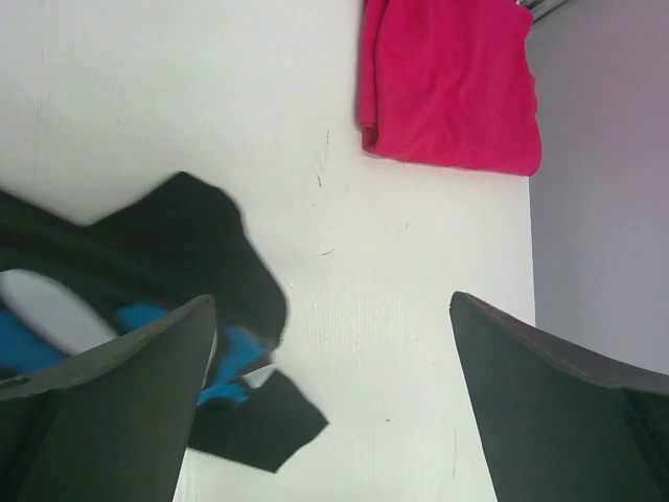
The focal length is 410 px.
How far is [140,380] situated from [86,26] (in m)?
0.322

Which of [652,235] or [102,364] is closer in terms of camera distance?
[102,364]

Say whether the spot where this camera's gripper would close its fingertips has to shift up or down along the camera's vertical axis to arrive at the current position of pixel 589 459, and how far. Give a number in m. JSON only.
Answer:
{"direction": "down", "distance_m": 0.018}

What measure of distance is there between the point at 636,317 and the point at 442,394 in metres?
0.241

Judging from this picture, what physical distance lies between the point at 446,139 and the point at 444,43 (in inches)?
4.11

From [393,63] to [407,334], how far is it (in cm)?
26.9

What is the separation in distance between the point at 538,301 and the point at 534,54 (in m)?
0.345

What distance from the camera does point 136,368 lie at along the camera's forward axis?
92mm

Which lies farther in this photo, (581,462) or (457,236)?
(457,236)

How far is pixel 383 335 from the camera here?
40.0cm

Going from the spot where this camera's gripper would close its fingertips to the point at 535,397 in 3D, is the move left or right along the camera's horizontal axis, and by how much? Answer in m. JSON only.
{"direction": "right", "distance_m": 0.045}

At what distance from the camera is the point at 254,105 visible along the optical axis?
1.171 feet

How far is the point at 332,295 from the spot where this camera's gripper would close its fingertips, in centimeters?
23.0

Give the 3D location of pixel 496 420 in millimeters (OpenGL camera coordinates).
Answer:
(44, -45, -110)

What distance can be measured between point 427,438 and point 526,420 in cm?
35.7

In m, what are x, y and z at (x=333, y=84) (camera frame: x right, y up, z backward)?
(-0.002, 0.167, -0.394)

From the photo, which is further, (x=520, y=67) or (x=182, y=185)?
(x=520, y=67)

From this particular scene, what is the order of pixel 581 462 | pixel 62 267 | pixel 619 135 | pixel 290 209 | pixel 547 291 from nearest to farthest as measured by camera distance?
1. pixel 581 462
2. pixel 62 267
3. pixel 290 209
4. pixel 619 135
5. pixel 547 291

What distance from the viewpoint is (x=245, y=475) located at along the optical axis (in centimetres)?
33.2

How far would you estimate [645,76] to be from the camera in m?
0.448

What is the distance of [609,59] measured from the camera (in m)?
0.481

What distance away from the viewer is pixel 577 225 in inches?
20.26

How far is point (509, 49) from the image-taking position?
1.565 ft

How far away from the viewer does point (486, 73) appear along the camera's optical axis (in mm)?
457

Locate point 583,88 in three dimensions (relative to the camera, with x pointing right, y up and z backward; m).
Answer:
(0.312, 0.211, -0.507)

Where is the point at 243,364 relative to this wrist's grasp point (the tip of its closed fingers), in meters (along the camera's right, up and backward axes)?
(-0.060, -0.054, -0.121)

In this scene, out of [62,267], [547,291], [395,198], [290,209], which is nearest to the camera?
[62,267]
